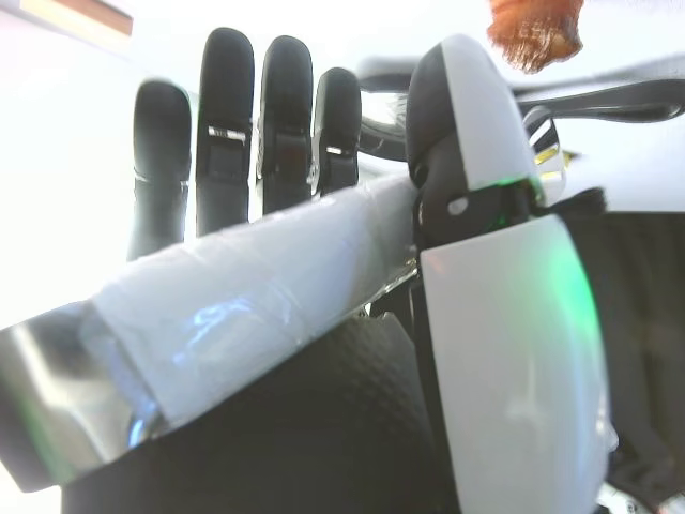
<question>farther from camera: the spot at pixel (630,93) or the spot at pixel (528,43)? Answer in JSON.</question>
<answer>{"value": "spot at pixel (630,93)"}</answer>
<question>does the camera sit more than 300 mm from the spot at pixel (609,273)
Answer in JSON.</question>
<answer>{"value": true}</answer>
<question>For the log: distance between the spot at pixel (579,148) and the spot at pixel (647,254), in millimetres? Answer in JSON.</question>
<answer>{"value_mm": 487}</answer>
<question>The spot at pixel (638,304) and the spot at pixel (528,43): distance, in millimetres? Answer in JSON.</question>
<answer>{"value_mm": 709}</answer>
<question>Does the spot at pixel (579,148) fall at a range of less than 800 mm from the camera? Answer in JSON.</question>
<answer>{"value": true}</answer>
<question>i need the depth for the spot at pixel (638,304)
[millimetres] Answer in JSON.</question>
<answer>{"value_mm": 643}</answer>
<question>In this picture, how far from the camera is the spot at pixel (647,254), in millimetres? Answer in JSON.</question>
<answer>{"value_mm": 647}</answer>
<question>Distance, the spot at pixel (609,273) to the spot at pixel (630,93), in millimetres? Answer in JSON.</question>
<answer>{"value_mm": 575}</answer>
